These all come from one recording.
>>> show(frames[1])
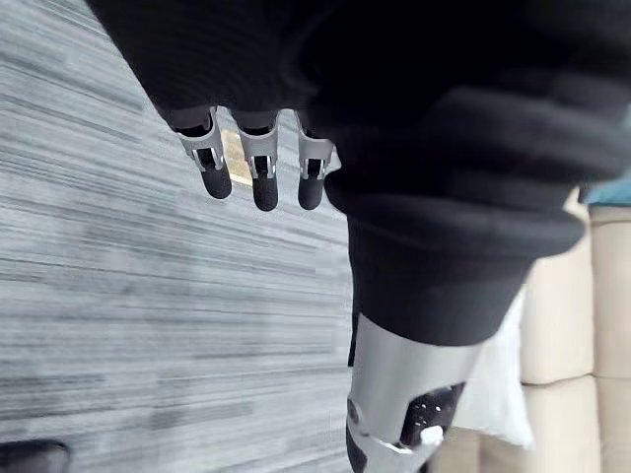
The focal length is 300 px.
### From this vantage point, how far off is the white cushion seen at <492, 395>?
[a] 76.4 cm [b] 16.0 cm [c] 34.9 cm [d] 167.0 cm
a

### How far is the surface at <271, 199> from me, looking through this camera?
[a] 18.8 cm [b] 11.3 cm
a

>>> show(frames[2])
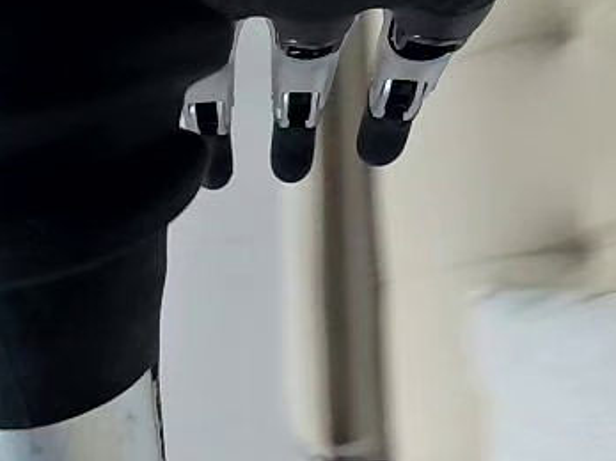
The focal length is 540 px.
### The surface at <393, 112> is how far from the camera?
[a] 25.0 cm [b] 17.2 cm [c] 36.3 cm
b

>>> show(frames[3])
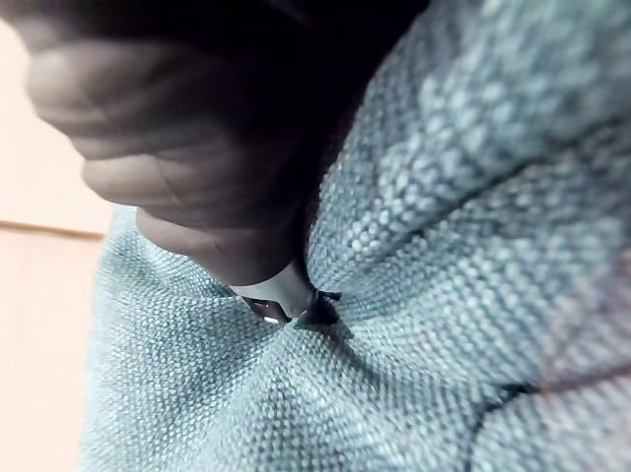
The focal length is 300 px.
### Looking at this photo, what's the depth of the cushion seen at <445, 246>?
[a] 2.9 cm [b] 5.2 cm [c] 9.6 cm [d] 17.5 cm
b

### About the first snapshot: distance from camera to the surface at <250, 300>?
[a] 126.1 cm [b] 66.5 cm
b

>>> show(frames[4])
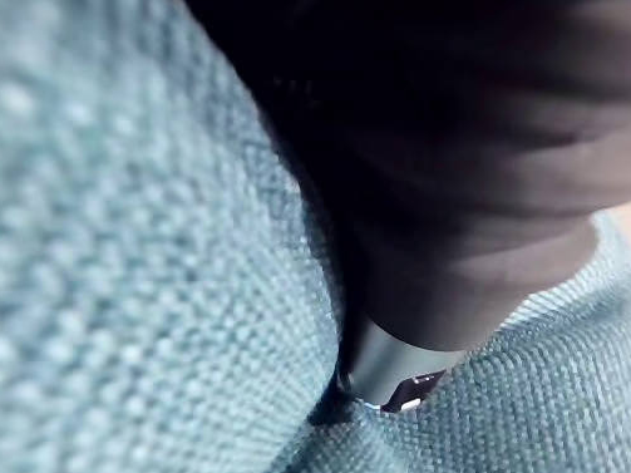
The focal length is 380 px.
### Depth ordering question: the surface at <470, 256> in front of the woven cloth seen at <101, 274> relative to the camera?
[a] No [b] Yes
a

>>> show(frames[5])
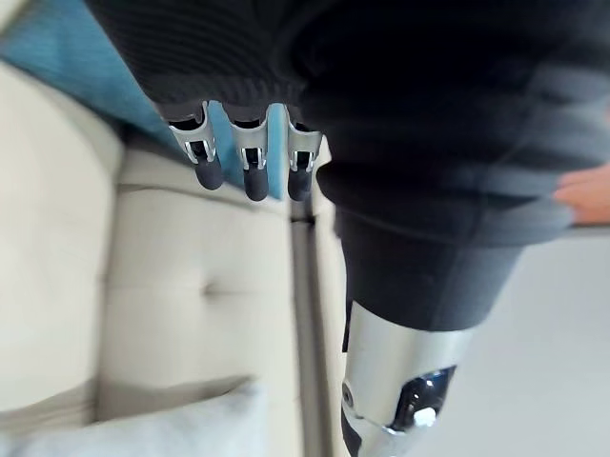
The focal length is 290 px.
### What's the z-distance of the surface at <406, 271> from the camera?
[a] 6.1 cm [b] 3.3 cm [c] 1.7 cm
a

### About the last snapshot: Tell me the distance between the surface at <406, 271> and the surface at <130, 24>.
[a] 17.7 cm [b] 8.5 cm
b

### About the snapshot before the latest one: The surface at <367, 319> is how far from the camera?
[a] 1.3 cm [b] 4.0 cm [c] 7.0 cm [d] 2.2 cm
c

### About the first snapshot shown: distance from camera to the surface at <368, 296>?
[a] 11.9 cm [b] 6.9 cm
b

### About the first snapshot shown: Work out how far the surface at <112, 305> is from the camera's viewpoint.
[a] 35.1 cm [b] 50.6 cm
b

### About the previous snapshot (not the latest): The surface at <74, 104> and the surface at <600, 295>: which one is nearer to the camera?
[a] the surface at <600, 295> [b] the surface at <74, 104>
b

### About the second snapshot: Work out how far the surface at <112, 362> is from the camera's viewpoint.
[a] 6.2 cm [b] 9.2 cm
a

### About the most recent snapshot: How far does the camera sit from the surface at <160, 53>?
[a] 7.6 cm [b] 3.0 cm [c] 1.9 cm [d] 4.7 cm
a

